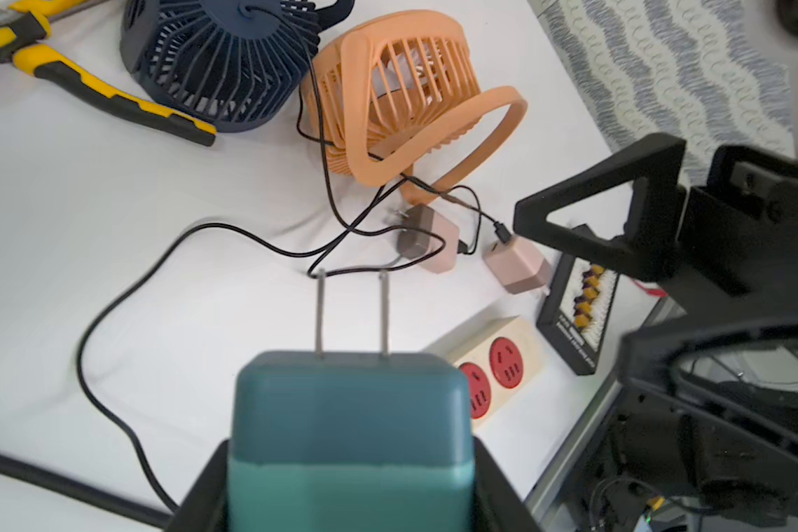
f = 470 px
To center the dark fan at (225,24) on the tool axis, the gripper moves 8.0 centimeters left and 4.3 centimeters up.
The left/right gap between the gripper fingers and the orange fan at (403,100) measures 3.8 centimeters right.
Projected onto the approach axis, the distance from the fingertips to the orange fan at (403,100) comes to 26.9 centimeters.
